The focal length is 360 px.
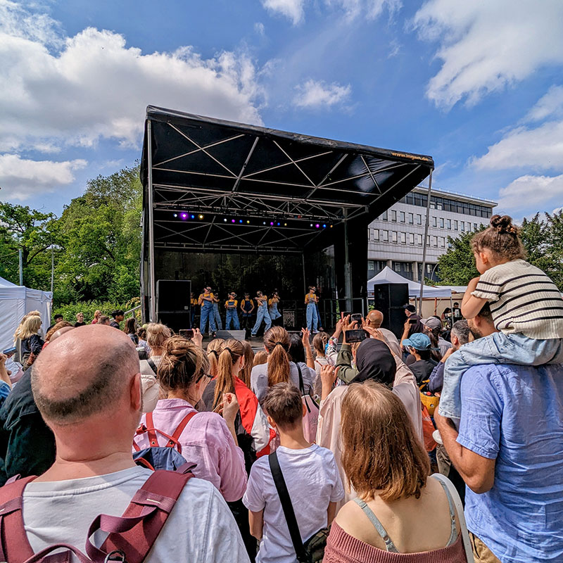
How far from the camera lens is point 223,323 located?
15781 mm

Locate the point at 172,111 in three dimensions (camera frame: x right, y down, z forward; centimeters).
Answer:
(-182, -283, 598)

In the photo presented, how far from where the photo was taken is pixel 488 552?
1.32 metres

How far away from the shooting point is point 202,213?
37.1 feet

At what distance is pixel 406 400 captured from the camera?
2.25m

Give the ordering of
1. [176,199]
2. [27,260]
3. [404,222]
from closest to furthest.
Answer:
[176,199] → [27,260] → [404,222]

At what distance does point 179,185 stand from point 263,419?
8.41 meters

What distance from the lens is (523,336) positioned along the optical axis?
1291 millimetres

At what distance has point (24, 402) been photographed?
159 cm

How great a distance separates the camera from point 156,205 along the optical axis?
34.6 ft

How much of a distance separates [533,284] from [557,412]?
1.52 ft

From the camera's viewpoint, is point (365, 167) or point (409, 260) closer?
point (365, 167)

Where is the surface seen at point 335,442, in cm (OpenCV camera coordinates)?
(32, 96, 214)

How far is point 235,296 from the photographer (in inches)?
574

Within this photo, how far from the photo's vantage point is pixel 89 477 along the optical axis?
30.3 inches

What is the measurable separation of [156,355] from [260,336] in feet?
31.4

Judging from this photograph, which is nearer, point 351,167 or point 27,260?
point 351,167

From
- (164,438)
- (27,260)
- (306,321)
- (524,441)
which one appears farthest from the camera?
(27,260)

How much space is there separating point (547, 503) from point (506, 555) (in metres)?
0.24

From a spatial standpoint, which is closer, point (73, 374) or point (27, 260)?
point (73, 374)

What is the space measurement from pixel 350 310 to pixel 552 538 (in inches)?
428

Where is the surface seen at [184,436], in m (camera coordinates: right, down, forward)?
(-0.44, 0.70, 1.62)

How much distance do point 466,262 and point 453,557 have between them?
102 ft
